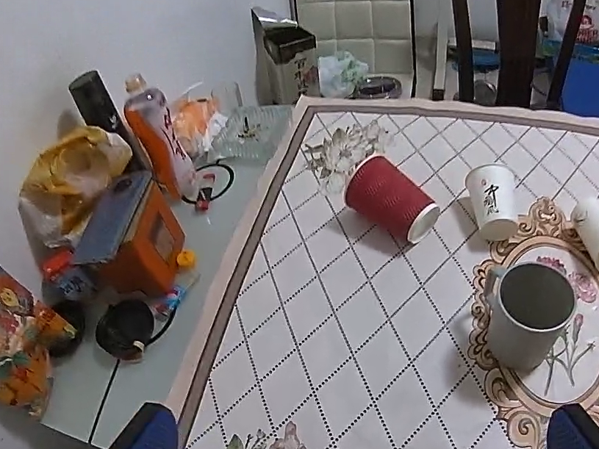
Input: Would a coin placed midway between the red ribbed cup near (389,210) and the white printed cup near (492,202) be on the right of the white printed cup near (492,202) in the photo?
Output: no
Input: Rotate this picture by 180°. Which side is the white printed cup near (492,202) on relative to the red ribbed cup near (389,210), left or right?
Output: left
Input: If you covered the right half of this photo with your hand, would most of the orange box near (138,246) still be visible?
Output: yes
